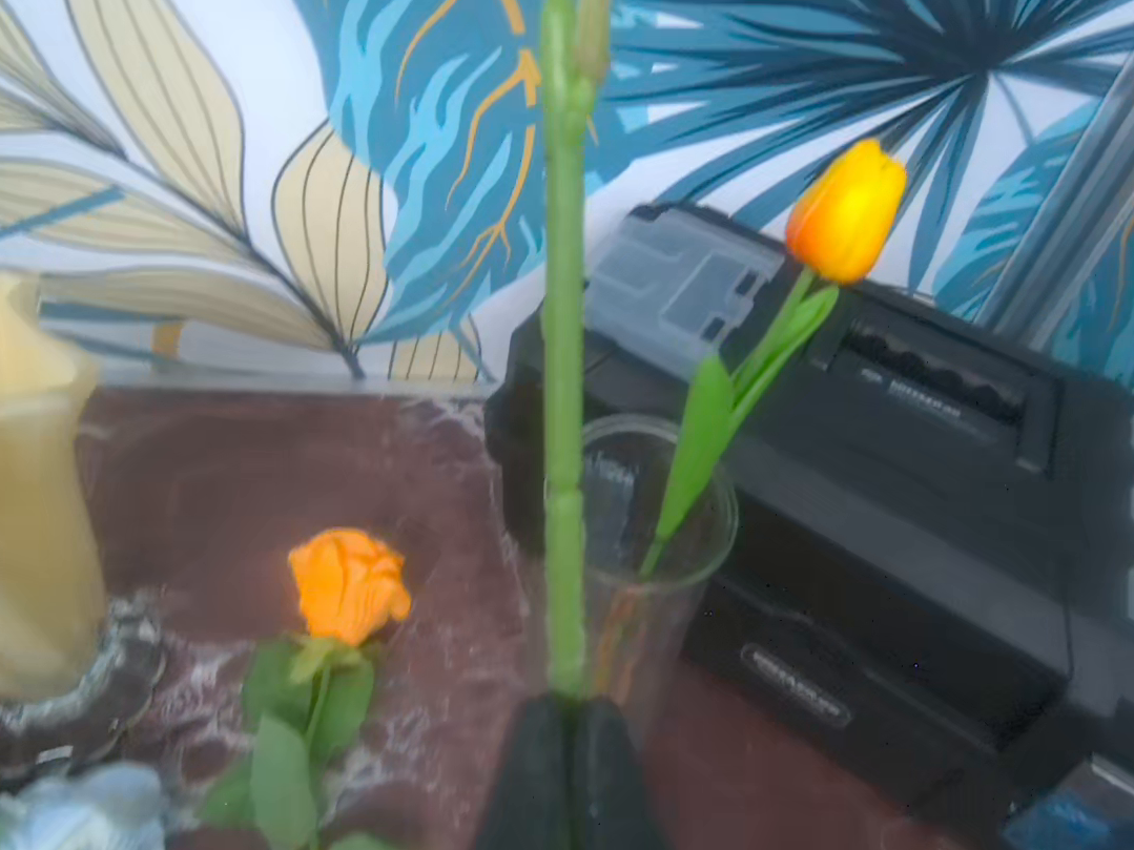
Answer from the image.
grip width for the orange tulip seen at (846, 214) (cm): 2.9
